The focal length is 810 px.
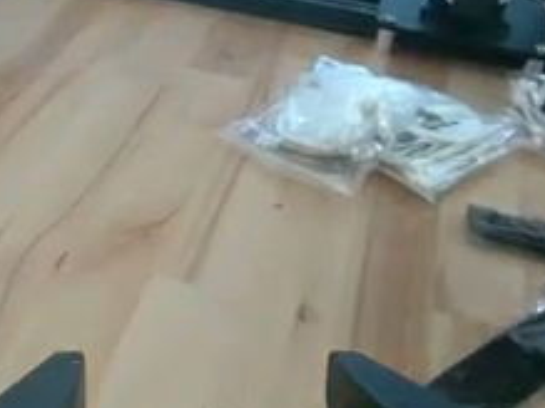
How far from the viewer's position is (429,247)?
440 mm

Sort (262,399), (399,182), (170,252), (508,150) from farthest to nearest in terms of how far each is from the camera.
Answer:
(508,150) → (399,182) → (170,252) → (262,399)

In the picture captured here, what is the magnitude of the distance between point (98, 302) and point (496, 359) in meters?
0.181

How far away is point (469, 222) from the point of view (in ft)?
1.524

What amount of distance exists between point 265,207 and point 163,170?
0.063 m

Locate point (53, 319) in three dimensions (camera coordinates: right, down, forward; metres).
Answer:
(-0.099, 0.052, 0.352)

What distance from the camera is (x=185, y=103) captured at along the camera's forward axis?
523 millimetres

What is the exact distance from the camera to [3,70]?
524 millimetres

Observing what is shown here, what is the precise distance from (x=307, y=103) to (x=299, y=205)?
0.074 metres

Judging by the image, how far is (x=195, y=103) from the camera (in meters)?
0.525

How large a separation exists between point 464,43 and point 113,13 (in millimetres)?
262

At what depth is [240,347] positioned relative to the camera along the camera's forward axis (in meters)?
0.358

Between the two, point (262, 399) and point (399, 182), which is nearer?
point (262, 399)

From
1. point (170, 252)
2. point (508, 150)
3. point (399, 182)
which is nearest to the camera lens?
point (170, 252)

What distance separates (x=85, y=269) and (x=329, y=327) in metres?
0.118

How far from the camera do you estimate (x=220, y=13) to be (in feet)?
2.105

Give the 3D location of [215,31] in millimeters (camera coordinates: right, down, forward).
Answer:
(-45, -130, 615)

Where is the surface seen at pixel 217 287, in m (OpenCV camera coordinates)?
(-0.027, 0.040, 0.388)

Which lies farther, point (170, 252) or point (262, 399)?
point (170, 252)

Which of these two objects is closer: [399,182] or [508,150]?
[399,182]

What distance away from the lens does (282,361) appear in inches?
14.01

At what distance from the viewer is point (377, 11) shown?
25.19 inches

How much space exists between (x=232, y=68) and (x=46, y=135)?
15.6 cm
